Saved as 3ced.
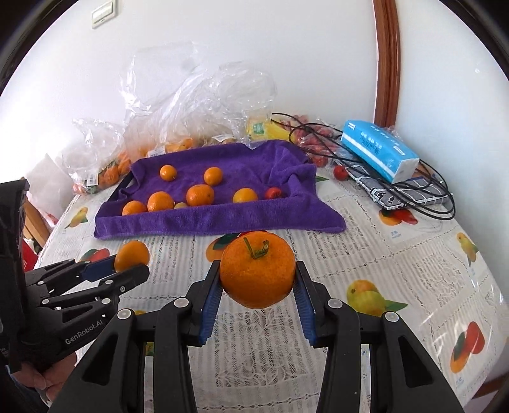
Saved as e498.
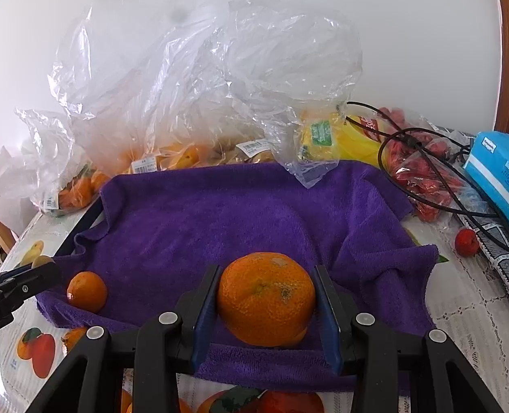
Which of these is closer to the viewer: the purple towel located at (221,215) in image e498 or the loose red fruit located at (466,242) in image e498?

the loose red fruit

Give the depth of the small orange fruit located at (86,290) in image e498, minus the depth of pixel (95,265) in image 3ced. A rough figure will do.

4 cm

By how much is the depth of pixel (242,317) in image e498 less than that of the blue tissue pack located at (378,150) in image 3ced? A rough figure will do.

20 cm

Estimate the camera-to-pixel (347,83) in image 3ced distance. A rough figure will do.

~43 cm

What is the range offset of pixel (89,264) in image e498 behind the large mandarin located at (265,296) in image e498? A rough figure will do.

~14 cm

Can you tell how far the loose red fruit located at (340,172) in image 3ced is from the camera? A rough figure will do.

~32 cm

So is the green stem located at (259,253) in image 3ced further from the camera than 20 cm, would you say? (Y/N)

N

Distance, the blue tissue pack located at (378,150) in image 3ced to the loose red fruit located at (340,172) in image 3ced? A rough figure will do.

~9 cm

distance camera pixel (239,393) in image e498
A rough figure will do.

~13 cm

